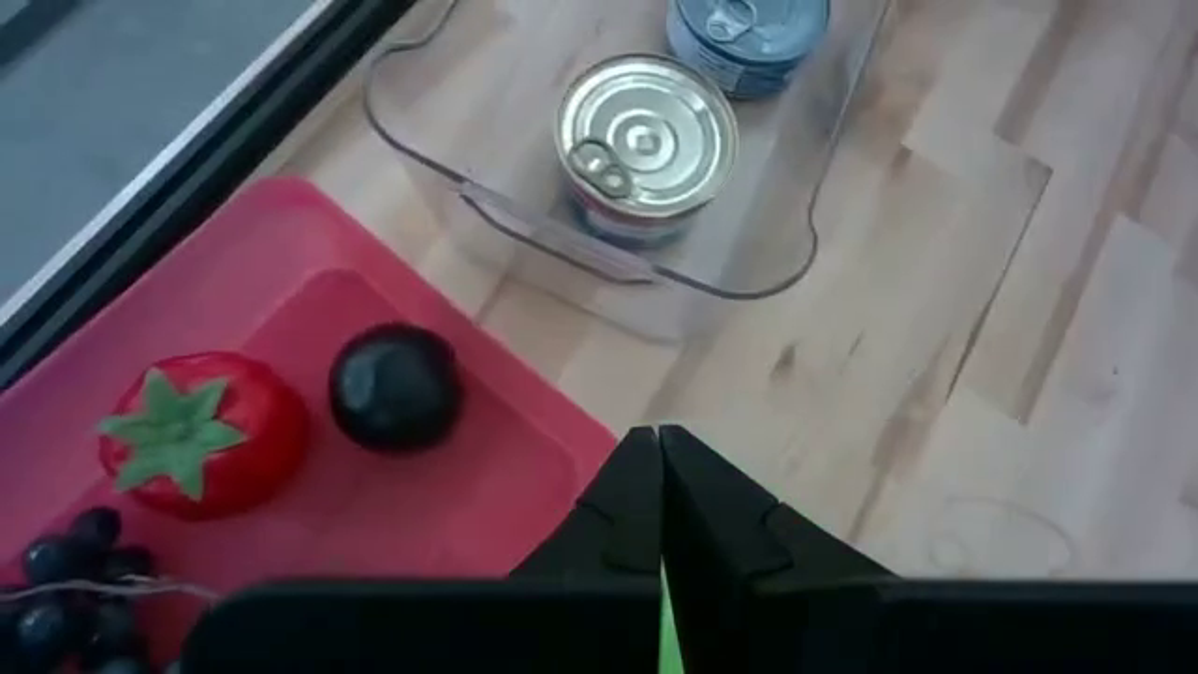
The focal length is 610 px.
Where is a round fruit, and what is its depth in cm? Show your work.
Location: (394, 377)
Opposite edges: (330, 387), (461, 387)
Apparent span = 461 - 330 = 131 px
Physical span ≈ 5.0 cm
Depth = focal length · physical span / apparent span = 610 · 5.0 / 131 = 23.3 cm
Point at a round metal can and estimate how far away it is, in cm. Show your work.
Location: (646, 139)
Opposite edges: (567, 175), (733, 118)
Apparent span = √((733 - 567)² + (175 - 118)²) = 176 px
Physical span ≈ 8.5 cm
Depth = focal length · physical span / apparent span = 610 · 8.5 / 176 = 29.5 cm
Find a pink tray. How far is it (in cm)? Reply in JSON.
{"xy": [281, 279], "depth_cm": 28.2}
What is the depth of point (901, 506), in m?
0.298
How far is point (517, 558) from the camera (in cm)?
27.2
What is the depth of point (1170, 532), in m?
0.310
